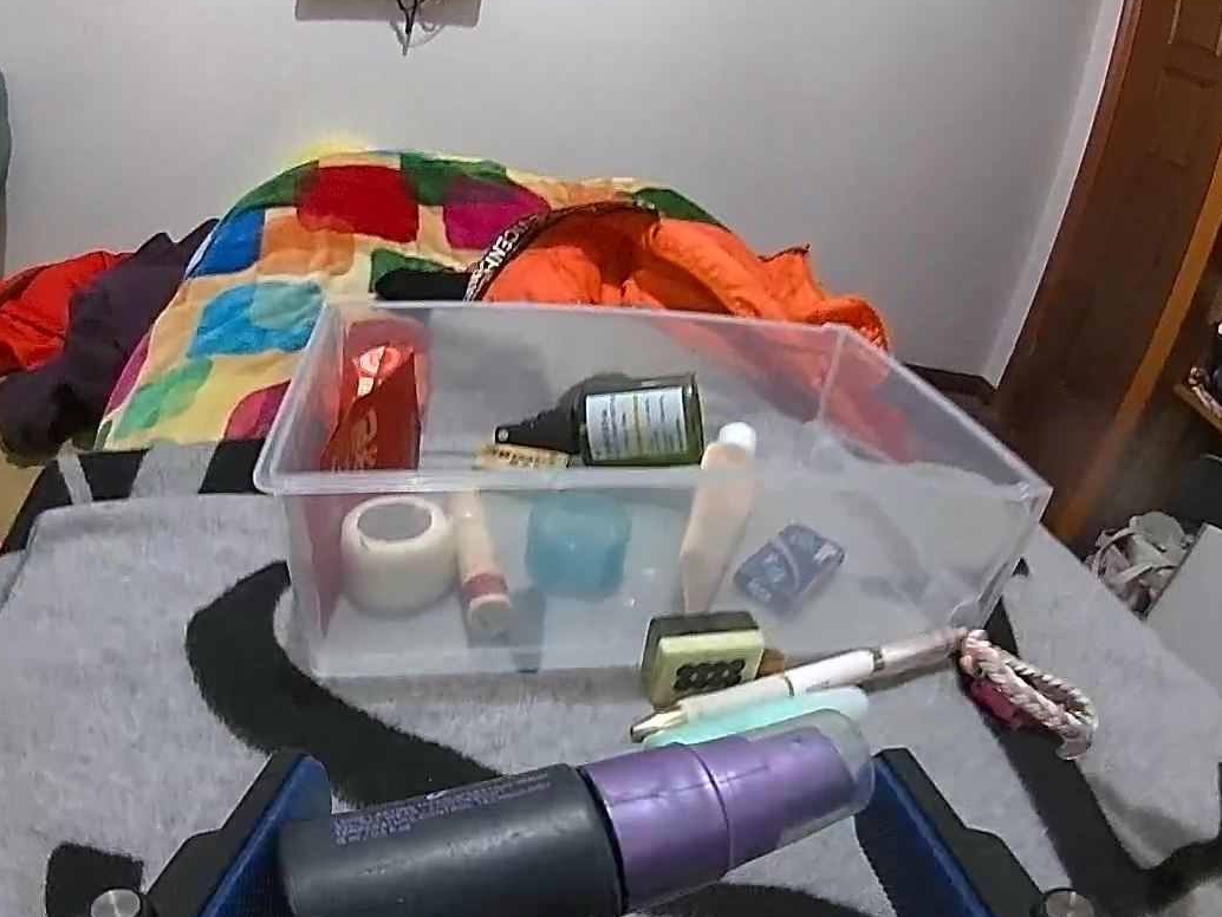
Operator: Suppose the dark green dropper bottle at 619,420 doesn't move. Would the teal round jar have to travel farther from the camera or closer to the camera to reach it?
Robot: Farther.
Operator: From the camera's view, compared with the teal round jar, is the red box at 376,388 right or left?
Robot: Left.
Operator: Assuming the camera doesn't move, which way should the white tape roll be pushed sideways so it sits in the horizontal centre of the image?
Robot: Right.
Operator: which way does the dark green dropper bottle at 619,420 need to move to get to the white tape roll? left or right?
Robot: Left.
